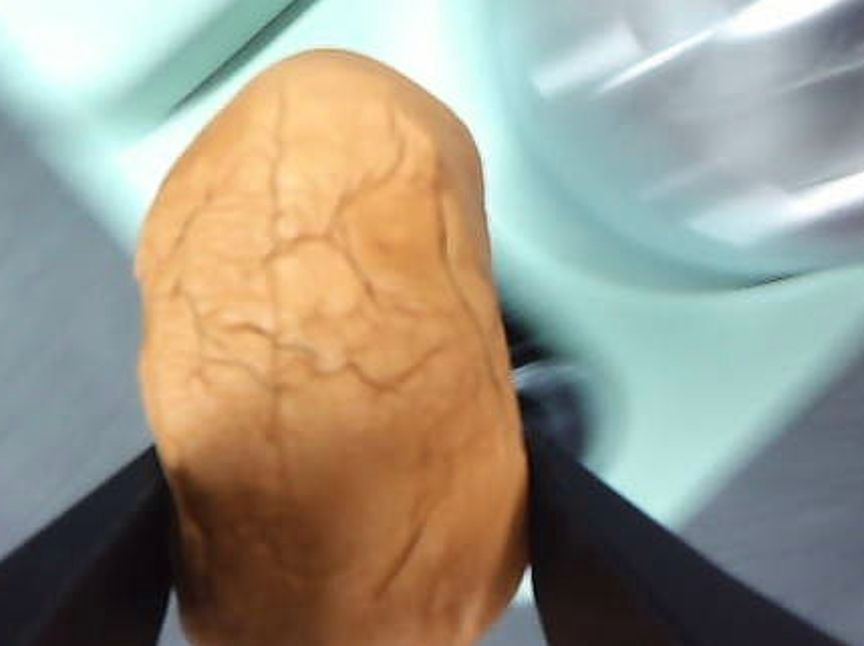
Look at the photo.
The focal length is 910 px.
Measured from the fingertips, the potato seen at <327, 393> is 2.1 centimetres away.
